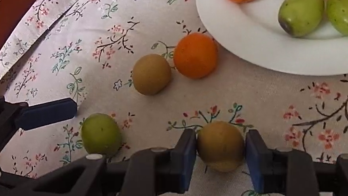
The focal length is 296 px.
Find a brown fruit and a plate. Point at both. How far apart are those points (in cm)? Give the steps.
Brown fruit: pixel (220, 145), depth ≈ 13.3 cm
Plate: pixel (301, 58), depth ≈ 17.6 cm
Difference in the image plane ≈ 6.5 cm
Depth difference = 17.6 − 13.3 = 4.3 cm
Total distance = √(difference in the image plane² + depth difference²) = √(6.5² + 4.3²) = 7.8 cm
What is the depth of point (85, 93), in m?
0.249
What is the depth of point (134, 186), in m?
0.072
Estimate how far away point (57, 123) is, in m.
0.244
